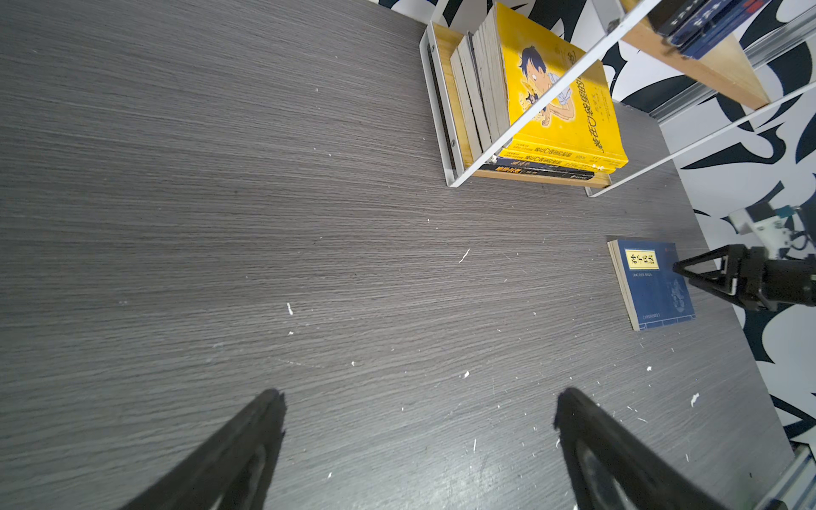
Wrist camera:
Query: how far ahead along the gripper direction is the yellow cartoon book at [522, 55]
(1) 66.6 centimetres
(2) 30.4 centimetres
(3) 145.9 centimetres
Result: 2
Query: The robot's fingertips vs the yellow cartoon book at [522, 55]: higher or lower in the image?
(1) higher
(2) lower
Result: 2
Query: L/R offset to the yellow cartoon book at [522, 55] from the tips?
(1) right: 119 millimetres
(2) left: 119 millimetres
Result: 1
